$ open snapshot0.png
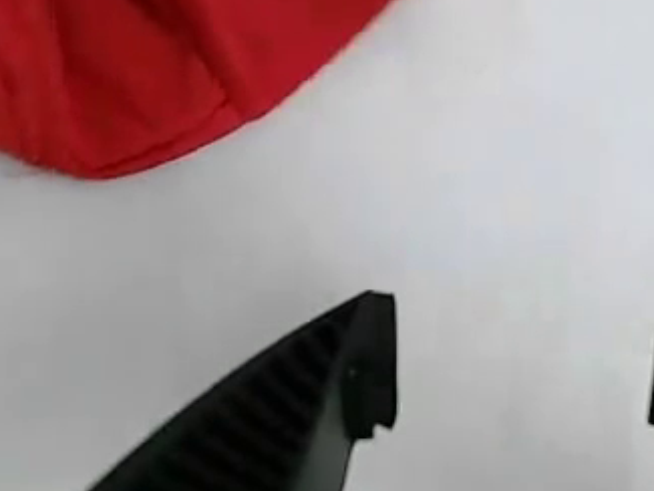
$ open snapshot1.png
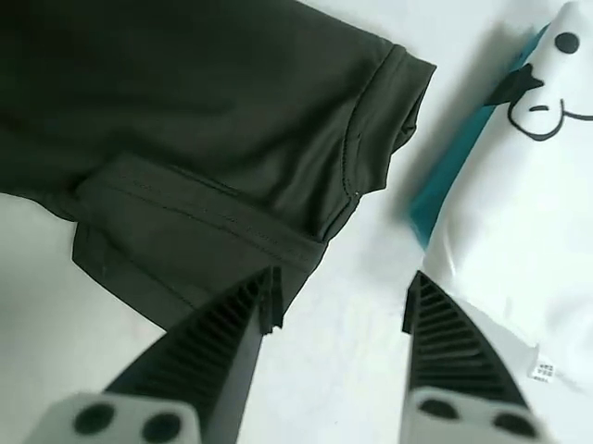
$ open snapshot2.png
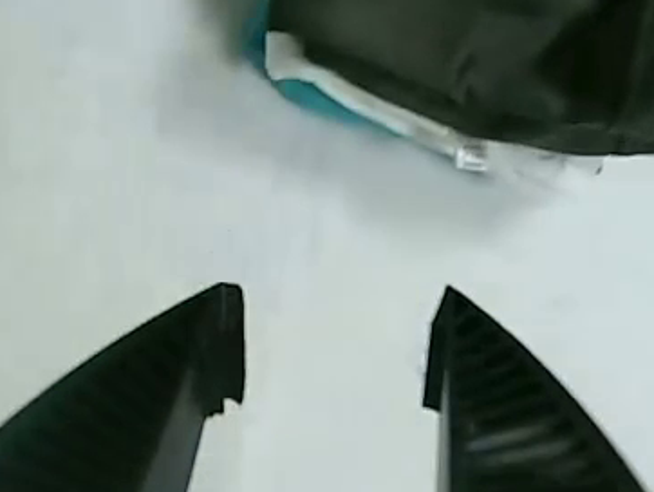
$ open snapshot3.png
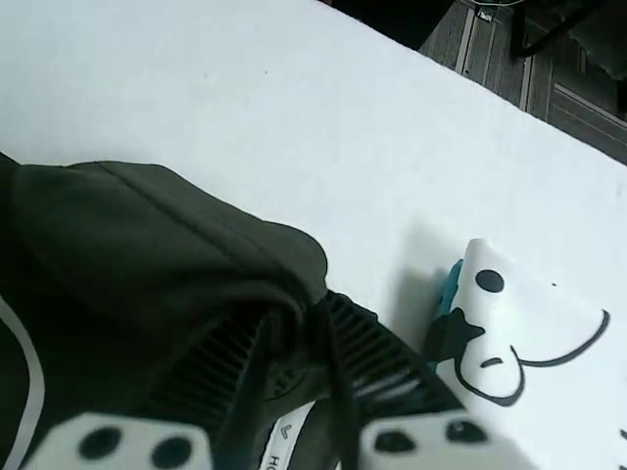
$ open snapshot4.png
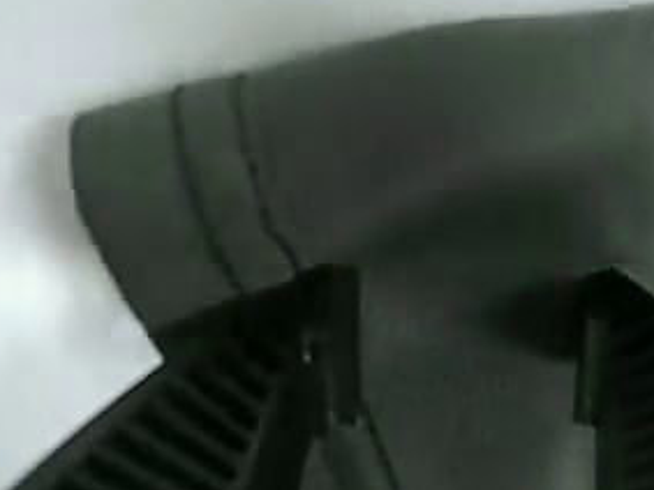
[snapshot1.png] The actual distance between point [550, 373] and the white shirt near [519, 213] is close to 3.5 in.
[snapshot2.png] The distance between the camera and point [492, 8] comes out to 12.3 in.
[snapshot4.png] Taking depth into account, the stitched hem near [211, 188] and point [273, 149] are 0.4 in apart.
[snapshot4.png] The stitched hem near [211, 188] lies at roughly 5.4 in from the camera.
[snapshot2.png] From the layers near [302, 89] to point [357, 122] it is 1.3 in.
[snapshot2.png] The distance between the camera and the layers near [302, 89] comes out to 13.2 in.
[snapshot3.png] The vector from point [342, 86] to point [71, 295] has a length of 6.5 in.
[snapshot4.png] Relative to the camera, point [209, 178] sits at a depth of 5.4 in.
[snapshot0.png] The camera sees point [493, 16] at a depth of 6.9 in.
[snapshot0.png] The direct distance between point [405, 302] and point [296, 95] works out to 2.0 in.
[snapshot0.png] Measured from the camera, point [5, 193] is 8.3 in away.
